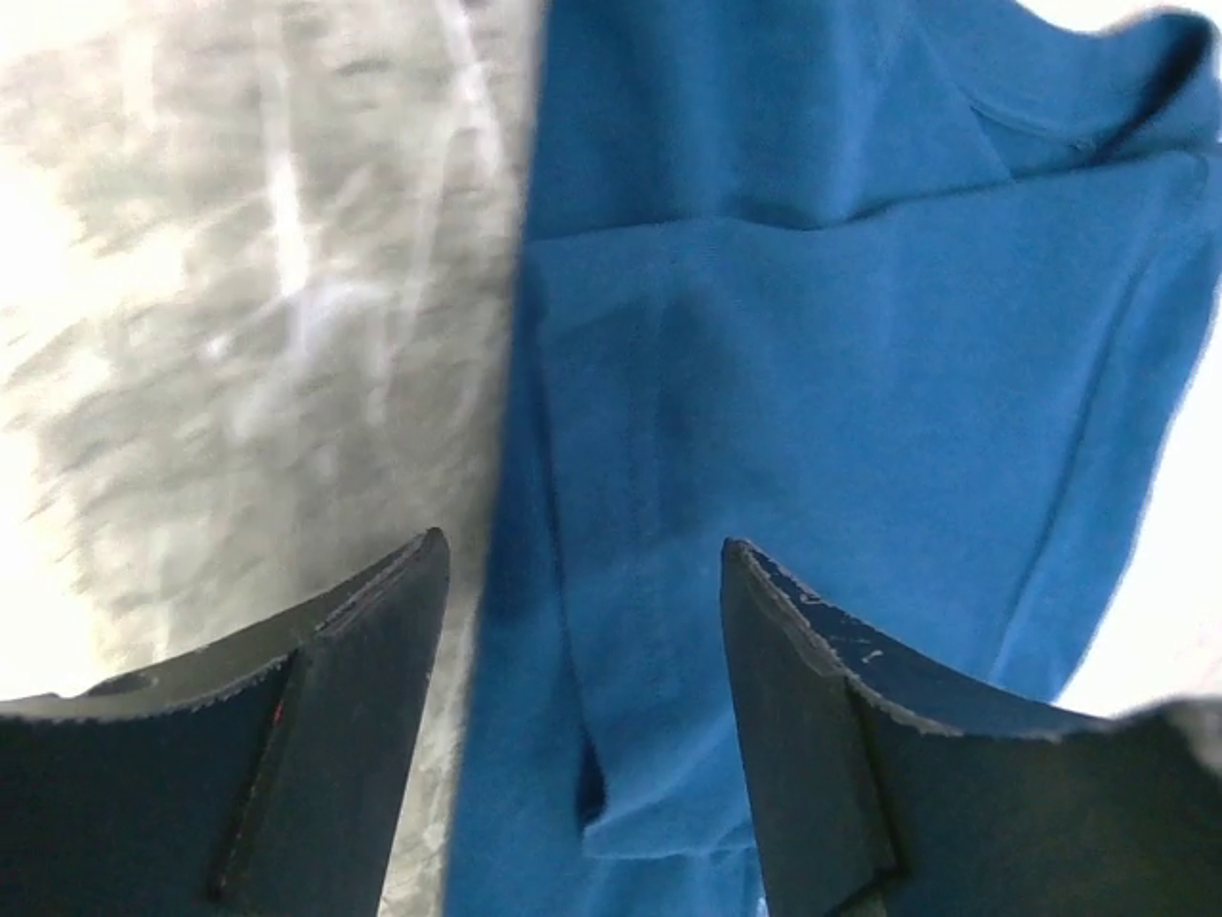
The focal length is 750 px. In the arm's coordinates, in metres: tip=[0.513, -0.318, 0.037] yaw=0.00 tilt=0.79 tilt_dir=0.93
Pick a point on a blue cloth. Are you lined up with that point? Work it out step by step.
Blue cloth: at (871, 258)
Going straight down, the gripper lands at: (564, 542)
Error right in the image ~ 0.074 m
Error up in the image ~ 0.057 m
Image right, in the arm's axes = (cos(yaw), sin(yaw)) = (cos(0.00), sin(0.00)) = (1.000, 0.000)
Image up, in the arm's axes = (-sin(yaw), cos(yaw)) = (0.000, 1.000)
Move = error right * image right + error up * image up = 0.074 * (1.000, 0.000) + 0.057 * (0.000, 1.000) = (0.074, 0.057) m
Target = tip + move = (0.513, -0.318) + (0.074, 0.057) = (0.587, -0.261) m
Distance to move = sqrt(0.074**2 + 0.057**2) = 0.093 m
Lined up (within 0.02 m)? 0.093 >= 0.02, so no
